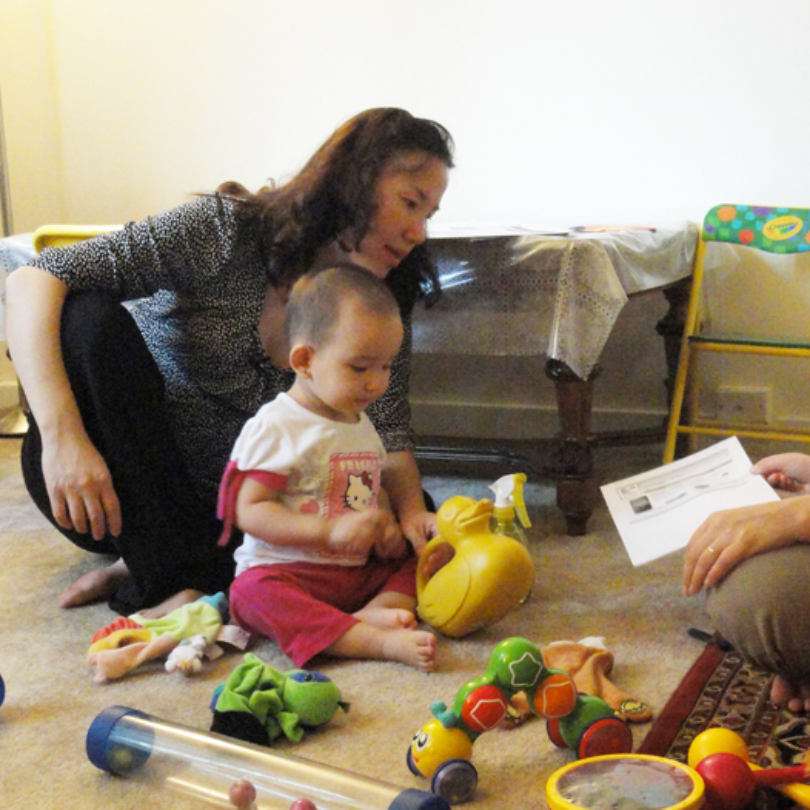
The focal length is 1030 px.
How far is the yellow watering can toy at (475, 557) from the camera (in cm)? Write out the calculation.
Opposite edges: (461, 495), (461, 637)
Actual size ≈ 18.7 cm
Size in pixels = 637 − 495 = 142 px
Depth = focal length × actual size / size in pixels = 1030 × 18.7 / 142 = 135.6 cm
